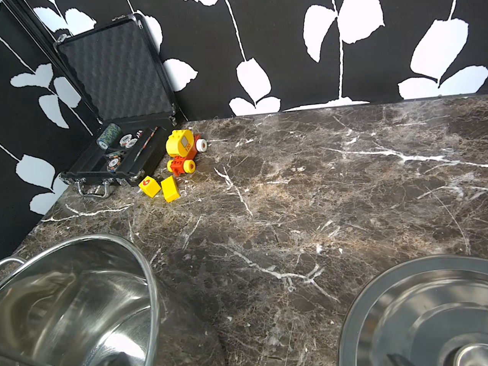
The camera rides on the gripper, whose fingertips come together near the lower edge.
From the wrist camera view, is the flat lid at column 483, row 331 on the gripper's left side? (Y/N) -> N
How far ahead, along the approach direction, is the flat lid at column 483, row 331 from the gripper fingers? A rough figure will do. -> 0.12 meters
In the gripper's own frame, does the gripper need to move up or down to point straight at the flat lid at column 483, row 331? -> down
